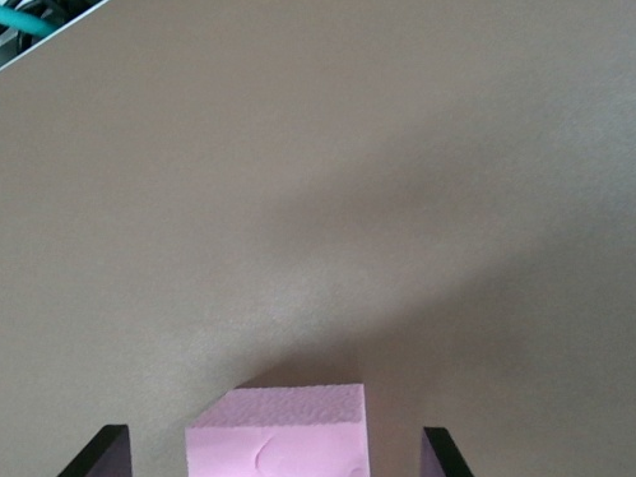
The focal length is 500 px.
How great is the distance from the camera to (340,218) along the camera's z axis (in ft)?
0.727

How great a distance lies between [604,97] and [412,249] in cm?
10.2

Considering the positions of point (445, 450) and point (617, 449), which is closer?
point (445, 450)

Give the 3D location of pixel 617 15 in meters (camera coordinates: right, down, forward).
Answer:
(0.126, -0.093, 0.215)

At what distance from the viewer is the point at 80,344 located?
0.231 m

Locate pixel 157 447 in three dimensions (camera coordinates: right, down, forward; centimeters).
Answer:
(-7.5, 9.8, 22.3)

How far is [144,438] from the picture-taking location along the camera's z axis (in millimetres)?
224

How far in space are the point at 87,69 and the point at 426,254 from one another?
0.603 feet

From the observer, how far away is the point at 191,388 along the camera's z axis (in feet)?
0.733

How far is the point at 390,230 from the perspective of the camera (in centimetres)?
21.9

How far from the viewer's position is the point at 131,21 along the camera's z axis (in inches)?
9.46

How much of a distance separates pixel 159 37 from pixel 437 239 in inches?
6.32

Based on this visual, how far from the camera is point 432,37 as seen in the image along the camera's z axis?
22.3 centimetres

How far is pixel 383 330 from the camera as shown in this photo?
8.49 inches

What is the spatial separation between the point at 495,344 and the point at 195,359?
13.3 centimetres

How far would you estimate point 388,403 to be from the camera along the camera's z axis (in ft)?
0.699

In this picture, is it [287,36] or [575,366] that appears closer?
[575,366]

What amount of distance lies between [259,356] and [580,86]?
0.181 m

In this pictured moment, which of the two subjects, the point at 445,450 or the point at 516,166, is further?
the point at 516,166

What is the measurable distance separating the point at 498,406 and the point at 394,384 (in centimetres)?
4.5

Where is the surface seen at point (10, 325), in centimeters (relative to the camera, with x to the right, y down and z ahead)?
(-15.1, 4.3, 23.6)
